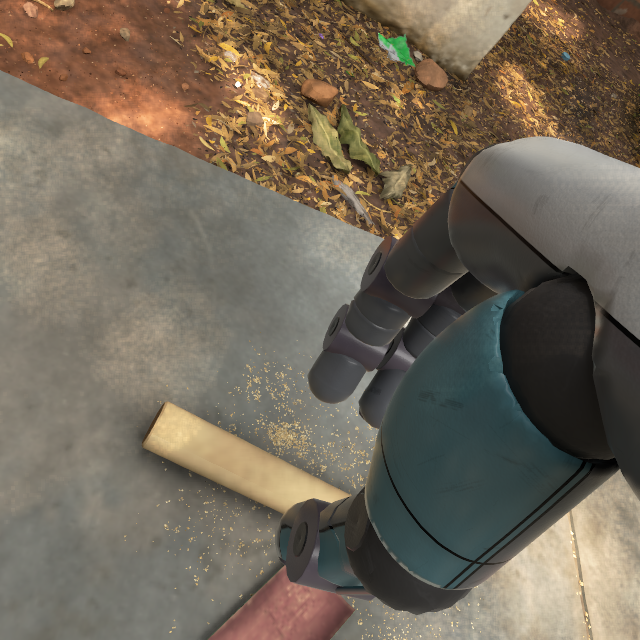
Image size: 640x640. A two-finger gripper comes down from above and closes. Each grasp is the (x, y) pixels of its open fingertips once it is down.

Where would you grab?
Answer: [[112, 31], [135, 36]]

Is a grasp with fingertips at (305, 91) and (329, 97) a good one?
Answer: No

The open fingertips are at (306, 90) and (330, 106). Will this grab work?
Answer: No

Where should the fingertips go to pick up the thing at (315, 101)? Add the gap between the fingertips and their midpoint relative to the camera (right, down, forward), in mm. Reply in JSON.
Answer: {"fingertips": [[299, 79], [333, 108]], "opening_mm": 89, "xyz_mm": [-8, -452, 1205]}

